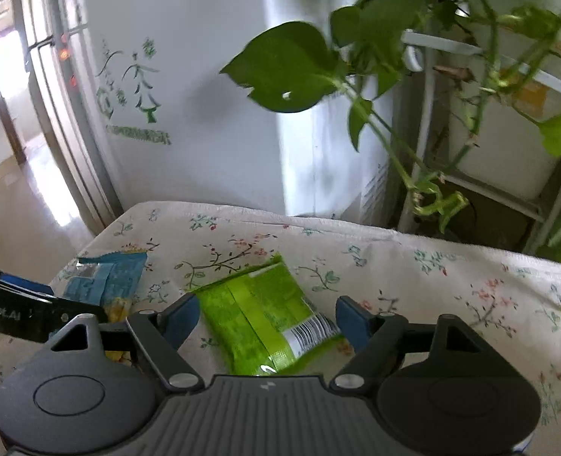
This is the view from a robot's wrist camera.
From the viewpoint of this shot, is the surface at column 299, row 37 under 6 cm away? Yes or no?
No
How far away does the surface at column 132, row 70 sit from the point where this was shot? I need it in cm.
24.7 cm, roughly.
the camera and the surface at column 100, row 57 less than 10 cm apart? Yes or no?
No
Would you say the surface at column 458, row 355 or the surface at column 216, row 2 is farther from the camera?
It would be the surface at column 216, row 2.
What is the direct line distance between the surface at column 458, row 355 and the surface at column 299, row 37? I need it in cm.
Around 13.1 cm.
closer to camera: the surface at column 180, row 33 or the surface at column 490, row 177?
The surface at column 180, row 33, it seems.
